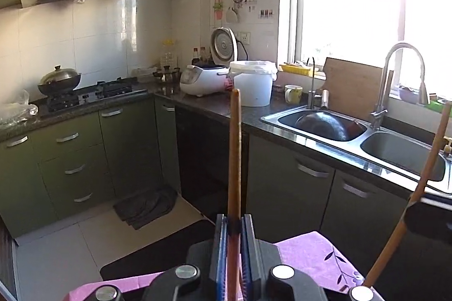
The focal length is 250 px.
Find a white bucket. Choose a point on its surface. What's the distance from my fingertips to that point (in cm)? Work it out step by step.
Where the fingertips would meet: at (231, 227), depth ≈ 13.1 cm
White bucket: at (254, 77), depth ≈ 117.5 cm
Ahead = object depth − fingertip depth = 117.5 − 13.1 = 104.4 cm
Right of the fingertips ≈ 10.6 cm
Down from the fingertips ≈ -43.5 cm
Total distance = √(ahead² + right² + down²) = √(104.4² + 10.6² + (-43.5)²) = 113.6 cm
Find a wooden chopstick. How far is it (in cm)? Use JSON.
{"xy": [233, 260], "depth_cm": 11.9}
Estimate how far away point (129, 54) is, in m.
1.87
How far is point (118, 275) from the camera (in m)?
1.19
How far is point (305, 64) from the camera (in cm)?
142.8
